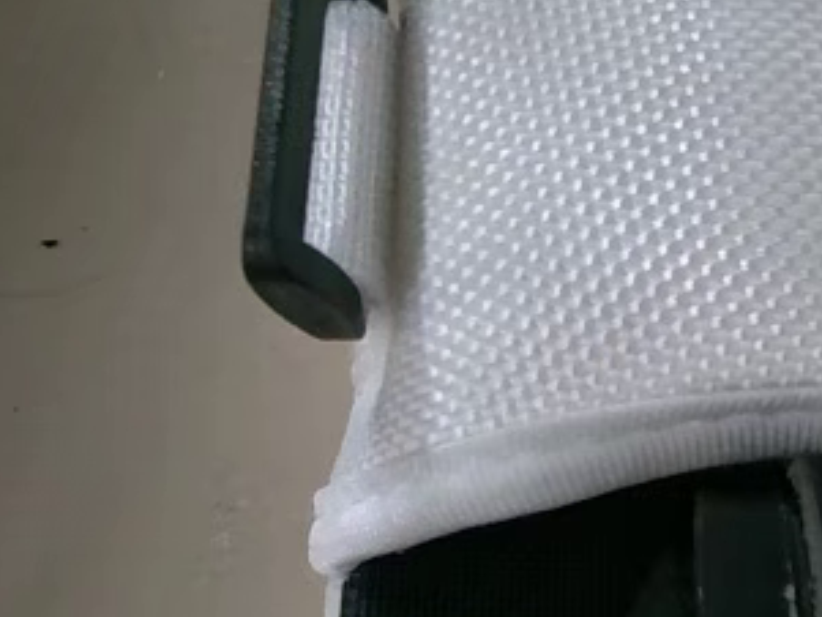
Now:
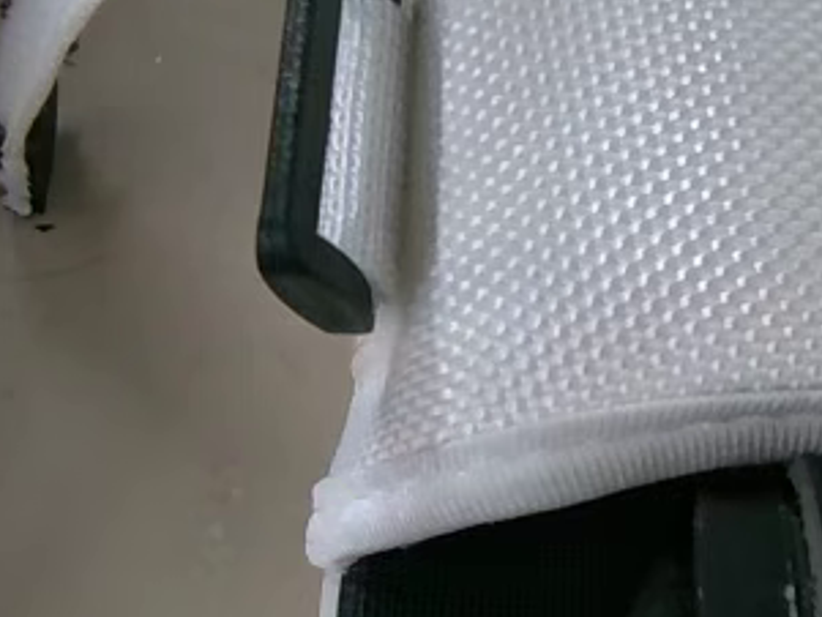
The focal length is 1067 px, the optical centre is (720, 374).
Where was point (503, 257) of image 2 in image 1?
[491, 260]
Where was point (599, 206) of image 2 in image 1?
[585, 207]
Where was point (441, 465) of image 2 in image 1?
[432, 468]
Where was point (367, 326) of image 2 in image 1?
[357, 331]
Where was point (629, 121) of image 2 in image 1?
[613, 123]
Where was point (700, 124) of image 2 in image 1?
[684, 124]
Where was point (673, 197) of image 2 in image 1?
[658, 198]
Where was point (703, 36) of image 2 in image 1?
[685, 37]
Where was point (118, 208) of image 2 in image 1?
[119, 220]
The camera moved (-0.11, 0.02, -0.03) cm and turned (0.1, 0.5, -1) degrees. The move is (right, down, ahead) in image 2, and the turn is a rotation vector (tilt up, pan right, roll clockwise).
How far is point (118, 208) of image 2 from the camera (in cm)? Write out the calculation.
Match in image 1: (119, 220)
Lens distortion: too large to triangulate
Depth by eye ~ 14.9 cm
